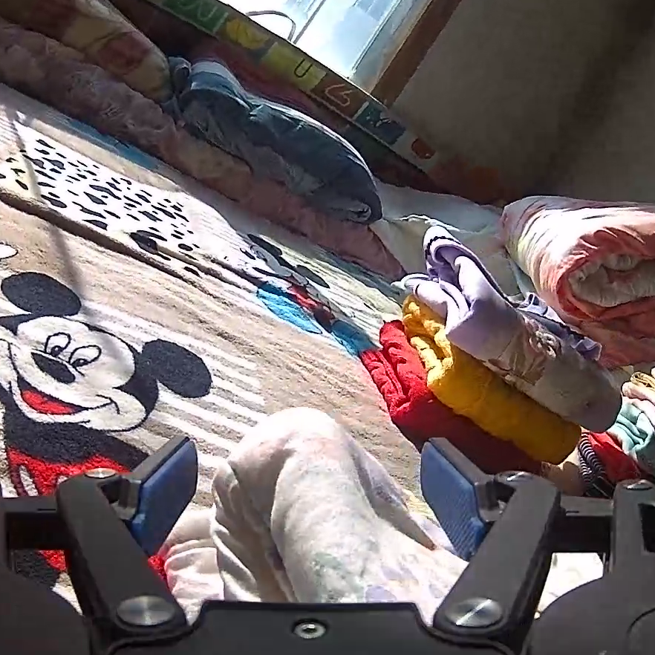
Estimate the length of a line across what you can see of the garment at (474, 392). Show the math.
Physical span ≈ 4.7 cm
Opposite edges: (458, 413), (491, 372)
Span in pixels = sqrt((491 - 458)^2 + (413 - 372)^2) = 53 px
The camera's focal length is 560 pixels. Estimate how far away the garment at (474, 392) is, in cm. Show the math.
Depth = focal length * physical span / span in pixels = 560 * 4.7 / 53 = 49.7 cm
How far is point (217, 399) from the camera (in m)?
0.365
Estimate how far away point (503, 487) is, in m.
0.104
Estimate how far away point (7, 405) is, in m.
0.237
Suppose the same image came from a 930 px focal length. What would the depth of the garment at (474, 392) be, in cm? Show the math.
Depth = focal length * physical span / span in pixels = 930 * 4.7 / 53 = 82.5 cm
